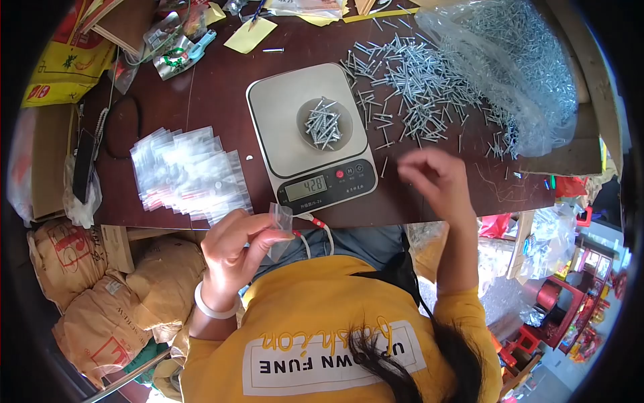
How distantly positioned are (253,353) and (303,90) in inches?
13.09

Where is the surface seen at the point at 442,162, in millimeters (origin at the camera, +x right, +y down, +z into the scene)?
(142, -44, 212)

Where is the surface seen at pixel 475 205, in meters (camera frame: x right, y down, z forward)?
(0.340, 0.011, 0.364)

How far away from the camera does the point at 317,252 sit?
1.137 ft

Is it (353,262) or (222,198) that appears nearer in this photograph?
(222,198)

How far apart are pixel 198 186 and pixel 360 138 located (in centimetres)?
25.5

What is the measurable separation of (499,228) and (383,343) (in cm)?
89.2

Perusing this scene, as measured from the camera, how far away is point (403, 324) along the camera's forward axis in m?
0.20

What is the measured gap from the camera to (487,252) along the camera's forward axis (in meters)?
0.88

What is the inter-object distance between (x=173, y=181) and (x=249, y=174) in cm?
13.7

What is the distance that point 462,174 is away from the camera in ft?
0.68

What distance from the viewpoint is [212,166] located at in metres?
0.28

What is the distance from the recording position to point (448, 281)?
11.45 inches

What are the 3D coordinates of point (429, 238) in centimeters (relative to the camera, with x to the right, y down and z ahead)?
(37.8, 13.6, 65.2)

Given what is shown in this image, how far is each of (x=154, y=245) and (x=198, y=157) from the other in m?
0.57

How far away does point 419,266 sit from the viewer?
1.954 ft

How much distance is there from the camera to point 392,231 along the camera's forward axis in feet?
1.25

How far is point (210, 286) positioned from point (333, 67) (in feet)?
1.09

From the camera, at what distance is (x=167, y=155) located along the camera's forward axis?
10.46 inches
